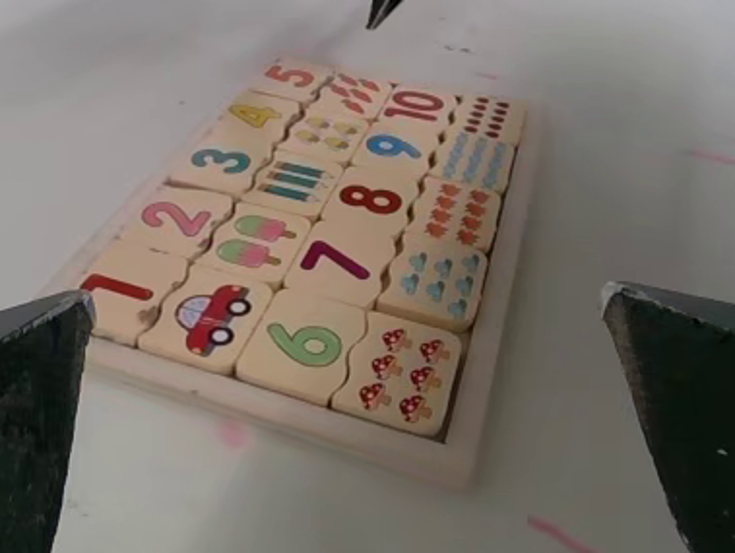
Report the point-to-point distance between the spot at (699, 2) and the spot at (214, 198). (in inches) Format: JSON
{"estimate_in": 13.5}
Can the camera see the number tiles right now? Format: JSON
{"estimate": true}
